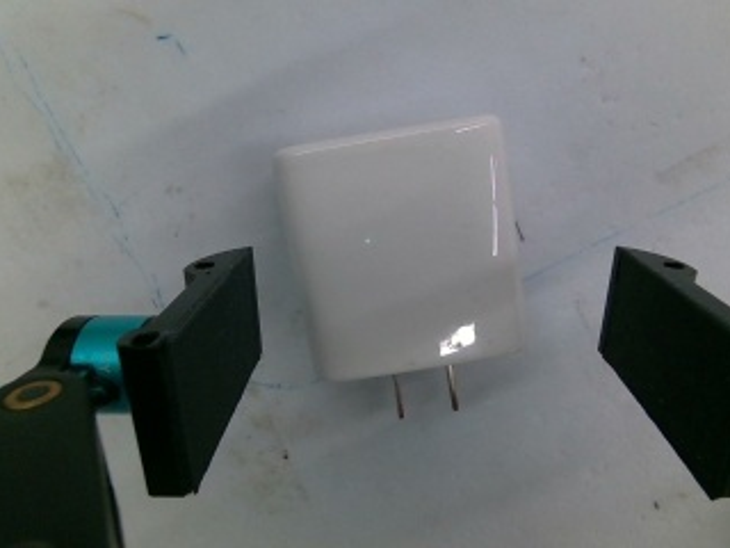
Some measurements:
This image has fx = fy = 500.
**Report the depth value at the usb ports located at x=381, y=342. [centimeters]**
No usb ports visible.

**Where in the image can you see the white plug-in charger?**
x=400, y=263

